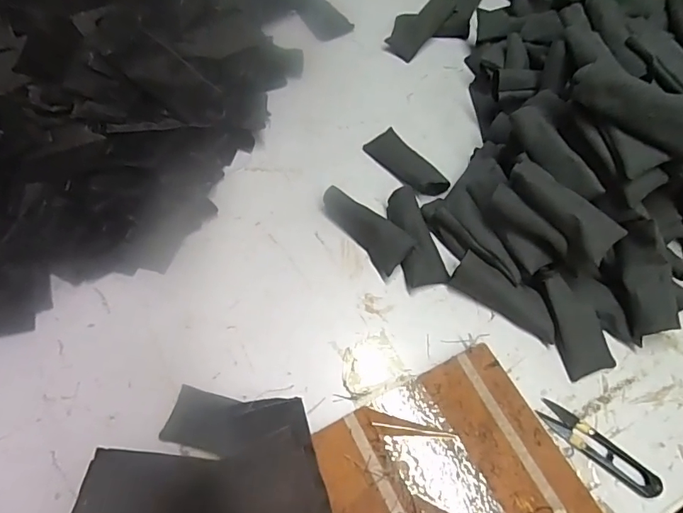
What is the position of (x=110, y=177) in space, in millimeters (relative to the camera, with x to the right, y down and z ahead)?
(-223, -77, 473)

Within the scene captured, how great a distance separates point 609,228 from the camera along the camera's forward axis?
15.13 inches

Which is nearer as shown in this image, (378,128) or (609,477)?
(609,477)

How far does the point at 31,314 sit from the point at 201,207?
0.177m

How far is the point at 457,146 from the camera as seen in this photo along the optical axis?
0.546 metres

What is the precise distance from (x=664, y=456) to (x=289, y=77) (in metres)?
0.556

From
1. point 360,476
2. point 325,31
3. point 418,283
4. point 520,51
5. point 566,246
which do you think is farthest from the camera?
point 325,31

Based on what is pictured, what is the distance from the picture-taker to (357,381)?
407 millimetres

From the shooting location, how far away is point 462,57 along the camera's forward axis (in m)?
0.630

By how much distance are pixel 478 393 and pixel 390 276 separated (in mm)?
134

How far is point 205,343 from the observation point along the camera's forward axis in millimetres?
426

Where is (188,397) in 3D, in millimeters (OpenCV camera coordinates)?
(-125, 116, 398)

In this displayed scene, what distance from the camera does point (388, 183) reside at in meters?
0.519

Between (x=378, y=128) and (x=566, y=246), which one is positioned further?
(x=378, y=128)

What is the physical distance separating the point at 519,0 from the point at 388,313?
1.524 ft

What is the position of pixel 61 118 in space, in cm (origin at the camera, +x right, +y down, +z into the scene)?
(-28.0, -13.8, 49.2)

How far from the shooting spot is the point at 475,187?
1.484ft

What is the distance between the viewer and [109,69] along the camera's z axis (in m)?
0.501

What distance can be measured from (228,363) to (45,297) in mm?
184

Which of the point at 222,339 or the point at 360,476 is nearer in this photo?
the point at 360,476

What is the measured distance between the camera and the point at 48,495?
0.367 meters

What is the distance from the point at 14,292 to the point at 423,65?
20.69 inches

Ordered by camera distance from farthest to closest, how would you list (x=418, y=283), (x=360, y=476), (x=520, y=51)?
(x=520, y=51), (x=418, y=283), (x=360, y=476)
